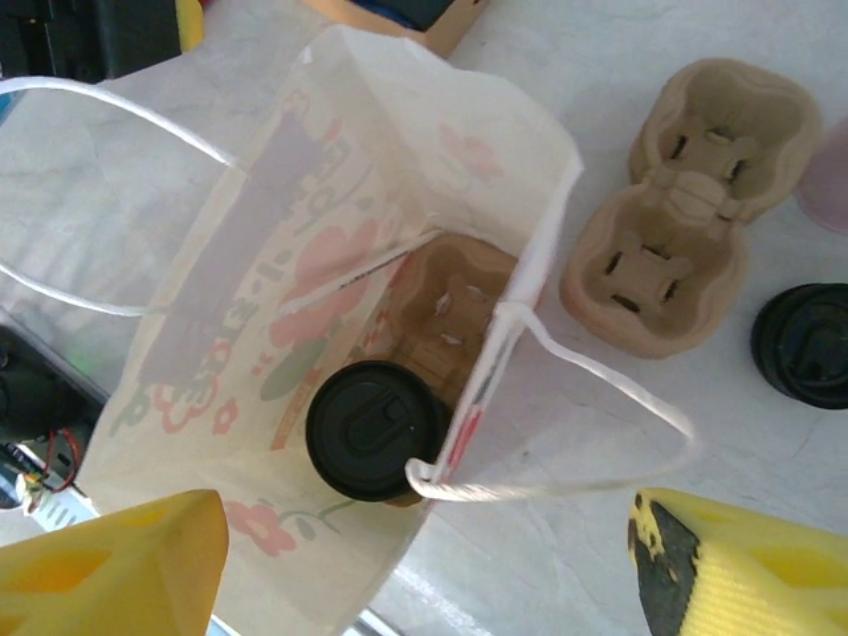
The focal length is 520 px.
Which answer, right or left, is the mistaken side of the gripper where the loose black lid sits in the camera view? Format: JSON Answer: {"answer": "left"}
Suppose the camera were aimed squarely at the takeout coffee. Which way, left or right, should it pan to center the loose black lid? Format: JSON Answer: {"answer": "right"}
